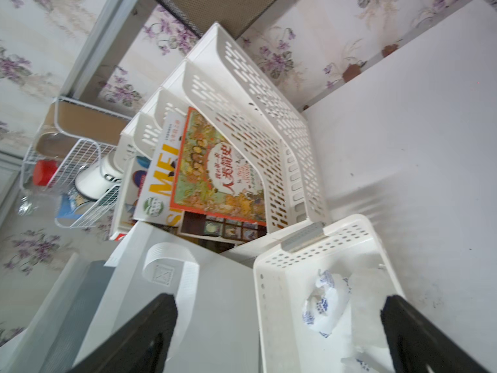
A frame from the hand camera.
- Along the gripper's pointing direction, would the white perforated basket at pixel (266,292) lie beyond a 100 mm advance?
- Yes.
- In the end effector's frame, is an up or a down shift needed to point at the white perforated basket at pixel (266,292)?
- Down.
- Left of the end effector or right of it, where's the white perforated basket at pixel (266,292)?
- Left.
